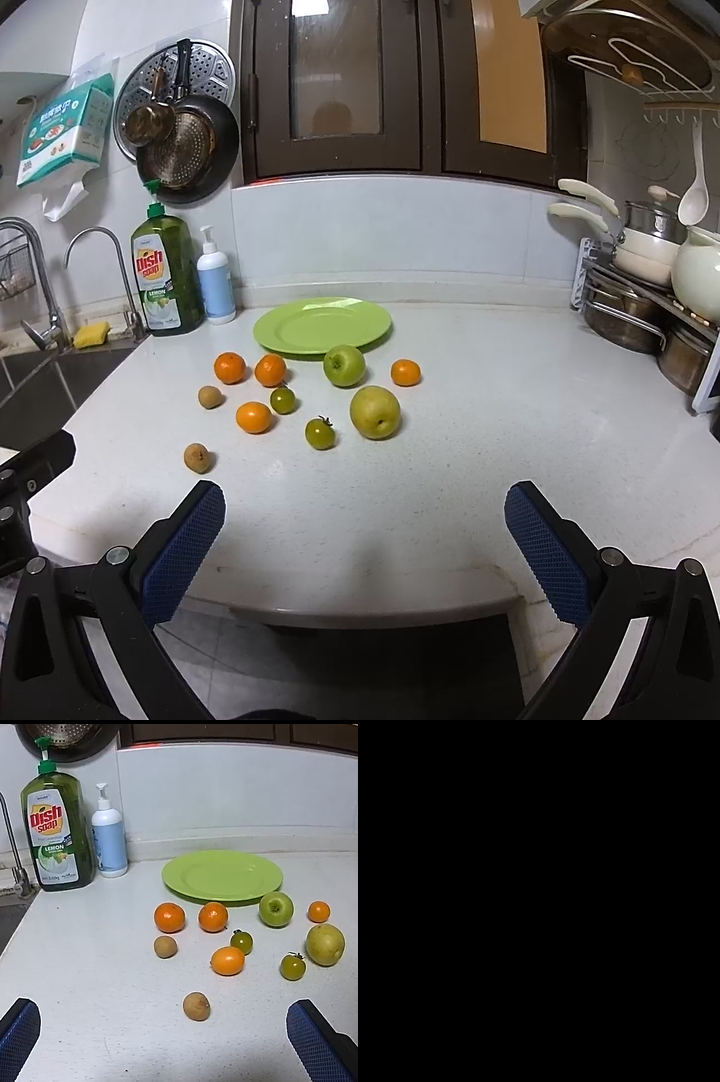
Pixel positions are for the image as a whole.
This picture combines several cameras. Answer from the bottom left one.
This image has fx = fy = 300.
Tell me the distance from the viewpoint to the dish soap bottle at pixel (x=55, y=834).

49.2 centimeters

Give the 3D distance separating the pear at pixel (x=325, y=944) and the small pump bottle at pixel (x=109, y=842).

41.5 centimeters

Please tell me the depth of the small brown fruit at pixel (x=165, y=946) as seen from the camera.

35.7 centimeters

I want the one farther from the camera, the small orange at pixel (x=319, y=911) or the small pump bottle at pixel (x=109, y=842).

the small pump bottle

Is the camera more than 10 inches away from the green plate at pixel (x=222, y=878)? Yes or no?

yes

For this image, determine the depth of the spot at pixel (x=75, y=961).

36.6 centimeters

